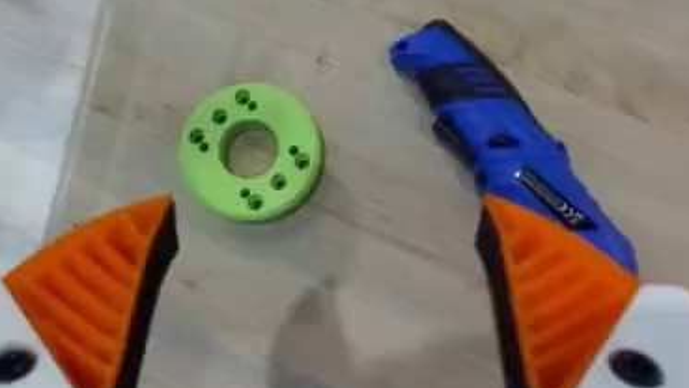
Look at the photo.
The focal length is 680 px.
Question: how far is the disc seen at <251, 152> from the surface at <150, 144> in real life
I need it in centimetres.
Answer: roughly 6.9 cm

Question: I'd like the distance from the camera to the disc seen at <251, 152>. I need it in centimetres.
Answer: roughly 43.9 cm

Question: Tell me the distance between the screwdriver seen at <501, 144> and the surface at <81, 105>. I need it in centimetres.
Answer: roughly 27.6 cm

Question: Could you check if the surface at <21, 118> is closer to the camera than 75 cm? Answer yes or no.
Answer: yes

